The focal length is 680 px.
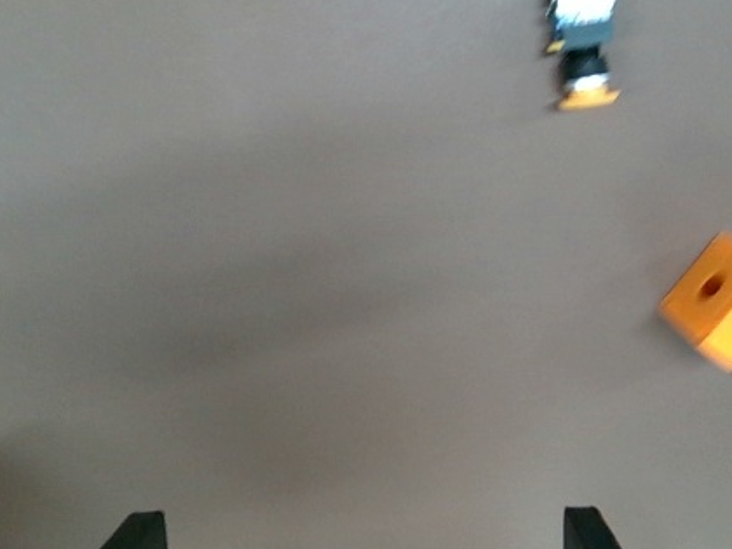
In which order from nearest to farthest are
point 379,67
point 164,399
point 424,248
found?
point 379,67
point 424,248
point 164,399

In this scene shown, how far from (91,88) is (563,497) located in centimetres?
48.5

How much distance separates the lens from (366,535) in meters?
0.58

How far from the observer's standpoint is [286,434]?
549 mm

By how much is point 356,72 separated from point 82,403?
1.093 ft

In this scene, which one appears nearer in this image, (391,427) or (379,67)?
(379,67)

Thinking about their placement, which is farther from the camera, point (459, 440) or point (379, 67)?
point (459, 440)

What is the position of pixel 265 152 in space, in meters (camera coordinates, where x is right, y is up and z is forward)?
(-0.069, 0.085, 0.476)

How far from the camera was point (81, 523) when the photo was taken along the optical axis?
22.89 inches

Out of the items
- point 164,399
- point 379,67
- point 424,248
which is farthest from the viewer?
point 164,399

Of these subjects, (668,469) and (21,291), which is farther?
(668,469)

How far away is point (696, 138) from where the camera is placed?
46.4 centimetres

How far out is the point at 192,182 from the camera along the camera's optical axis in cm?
48.4

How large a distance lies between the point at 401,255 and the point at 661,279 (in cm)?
19.9

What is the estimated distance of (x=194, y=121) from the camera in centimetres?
47.0

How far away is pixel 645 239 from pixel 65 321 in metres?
0.44

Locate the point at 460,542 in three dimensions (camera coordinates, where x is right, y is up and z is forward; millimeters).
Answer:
(83, -235, 583)

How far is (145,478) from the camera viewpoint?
22.26 inches

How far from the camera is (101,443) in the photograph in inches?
21.87

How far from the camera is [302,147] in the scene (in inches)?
18.65

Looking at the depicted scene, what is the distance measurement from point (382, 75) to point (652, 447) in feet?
1.22

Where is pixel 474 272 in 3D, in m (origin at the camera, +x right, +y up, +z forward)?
(0.082, 0.001, 0.501)

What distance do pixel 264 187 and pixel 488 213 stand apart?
162 millimetres
